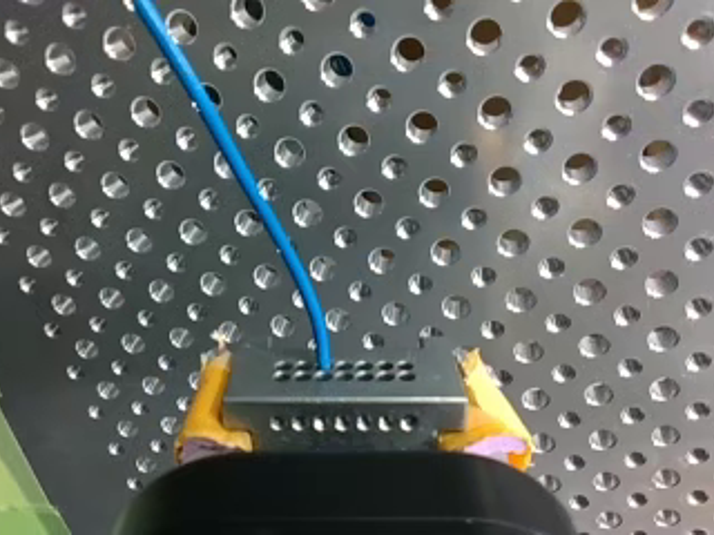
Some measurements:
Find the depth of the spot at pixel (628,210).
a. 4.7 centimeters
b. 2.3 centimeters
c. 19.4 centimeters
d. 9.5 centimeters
c
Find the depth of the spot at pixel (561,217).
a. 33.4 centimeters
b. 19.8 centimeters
b
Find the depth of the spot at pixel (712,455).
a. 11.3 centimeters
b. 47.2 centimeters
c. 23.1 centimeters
c
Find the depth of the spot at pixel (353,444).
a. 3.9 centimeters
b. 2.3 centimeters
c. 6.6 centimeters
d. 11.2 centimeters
d
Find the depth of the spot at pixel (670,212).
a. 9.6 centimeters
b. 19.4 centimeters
b
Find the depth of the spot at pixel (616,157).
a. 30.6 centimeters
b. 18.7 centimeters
b
